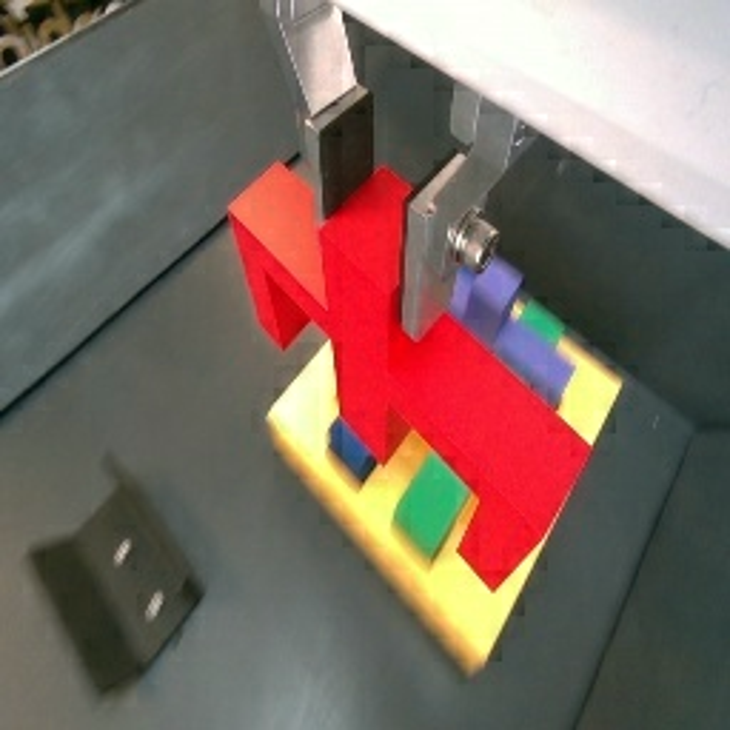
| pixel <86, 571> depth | 39 centimetres |
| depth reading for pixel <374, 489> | 37 centimetres |
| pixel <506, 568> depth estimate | 16 centimetres |
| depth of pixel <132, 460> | 44 centimetres |
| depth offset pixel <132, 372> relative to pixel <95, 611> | 11 centimetres |
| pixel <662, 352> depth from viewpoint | 43 centimetres |
